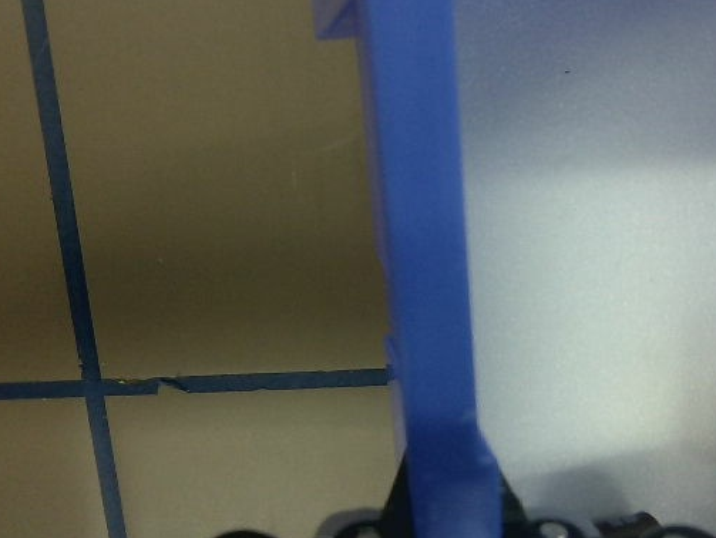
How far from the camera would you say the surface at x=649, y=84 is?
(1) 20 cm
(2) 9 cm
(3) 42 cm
1
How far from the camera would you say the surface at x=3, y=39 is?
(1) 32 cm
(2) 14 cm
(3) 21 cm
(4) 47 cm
1
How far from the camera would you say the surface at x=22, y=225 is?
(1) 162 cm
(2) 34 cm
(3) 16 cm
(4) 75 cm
2
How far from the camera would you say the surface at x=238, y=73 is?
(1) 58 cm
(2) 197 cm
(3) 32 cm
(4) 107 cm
3
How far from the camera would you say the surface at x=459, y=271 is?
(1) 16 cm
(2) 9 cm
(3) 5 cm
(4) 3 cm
2
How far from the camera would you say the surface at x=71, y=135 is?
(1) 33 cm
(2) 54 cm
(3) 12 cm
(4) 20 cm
1
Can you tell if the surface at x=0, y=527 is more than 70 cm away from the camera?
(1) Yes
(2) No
2
